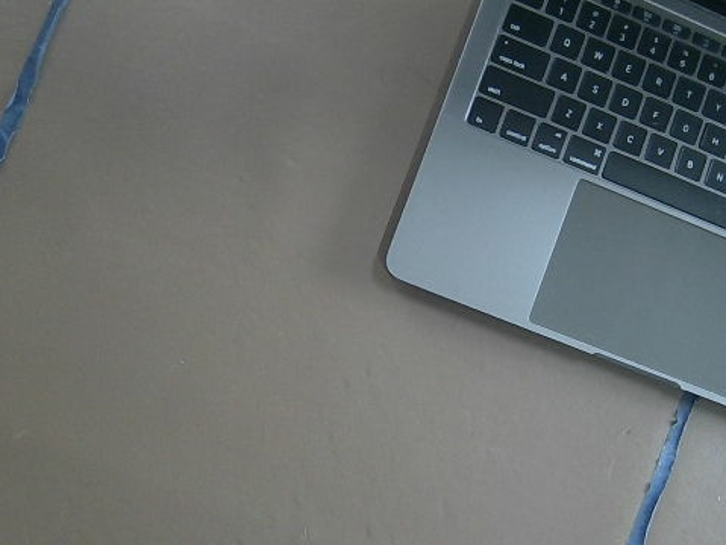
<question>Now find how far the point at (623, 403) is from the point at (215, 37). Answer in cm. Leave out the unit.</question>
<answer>30.1</answer>
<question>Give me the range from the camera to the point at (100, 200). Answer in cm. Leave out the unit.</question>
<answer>37.3</answer>
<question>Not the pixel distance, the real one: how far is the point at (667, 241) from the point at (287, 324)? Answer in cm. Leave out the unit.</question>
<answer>21.8</answer>
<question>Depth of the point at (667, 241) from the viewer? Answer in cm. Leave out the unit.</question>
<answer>39.6</answer>
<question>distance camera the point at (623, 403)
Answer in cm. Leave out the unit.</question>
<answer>39.2</answer>
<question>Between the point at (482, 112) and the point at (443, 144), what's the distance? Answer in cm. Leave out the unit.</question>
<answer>2.8</answer>
